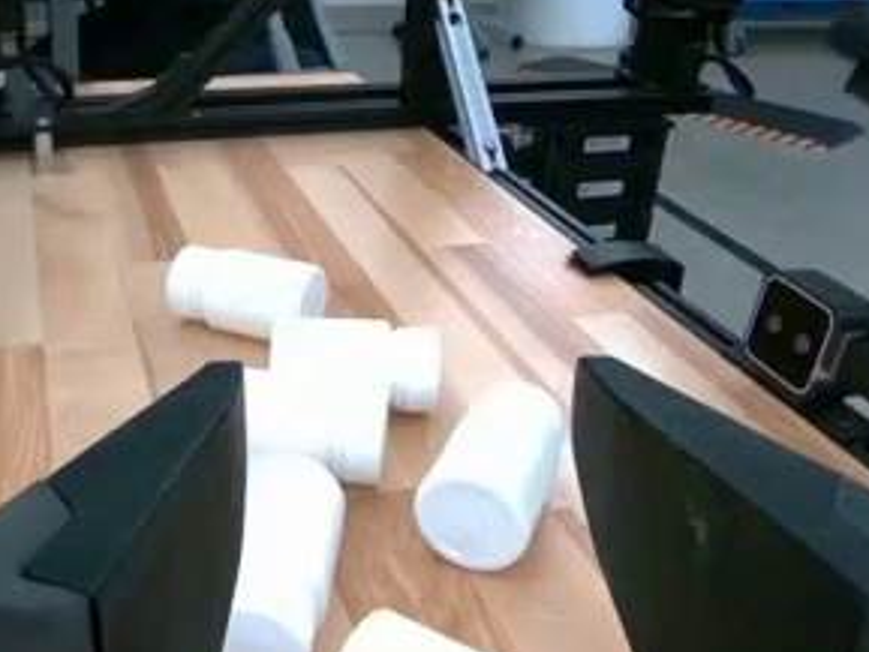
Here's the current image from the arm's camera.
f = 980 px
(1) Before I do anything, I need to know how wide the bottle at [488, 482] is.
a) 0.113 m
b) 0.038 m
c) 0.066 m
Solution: b)
